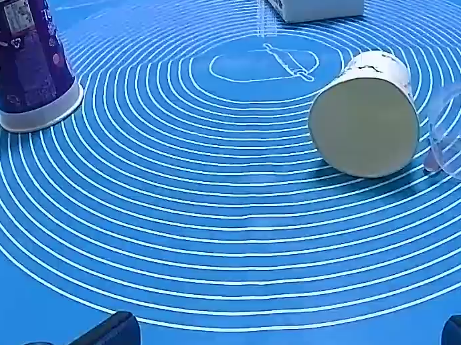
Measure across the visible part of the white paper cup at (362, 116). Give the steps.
Actual size ~ 6.6 cm
Opposite edges: (308, 127), (414, 106)
Size in pixels = sqrt((414 - 308)**2 + (127 - 106)**2) = 108 px
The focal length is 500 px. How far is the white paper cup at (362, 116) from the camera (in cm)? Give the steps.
Depth = focal length * actual size / size in pixels = 500 * 6.6 / 108 = 30.6 cm
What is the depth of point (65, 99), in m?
0.38
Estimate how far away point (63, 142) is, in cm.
35.7
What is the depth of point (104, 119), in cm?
37.9
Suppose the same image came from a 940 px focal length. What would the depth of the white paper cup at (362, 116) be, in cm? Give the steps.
Depth = focal length * actual size / size in pixels = 940 * 6.6 / 108 = 57.4 cm
